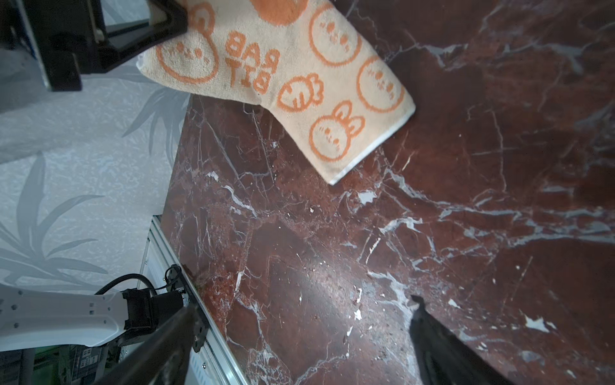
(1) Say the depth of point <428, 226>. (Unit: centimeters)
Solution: 21 cm
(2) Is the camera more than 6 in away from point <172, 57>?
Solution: yes
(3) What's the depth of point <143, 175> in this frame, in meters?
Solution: 0.63 m
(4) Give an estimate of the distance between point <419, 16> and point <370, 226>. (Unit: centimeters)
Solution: 21 cm
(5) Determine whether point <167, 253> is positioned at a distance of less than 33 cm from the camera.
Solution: no
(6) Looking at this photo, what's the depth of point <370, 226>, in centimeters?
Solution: 24 cm
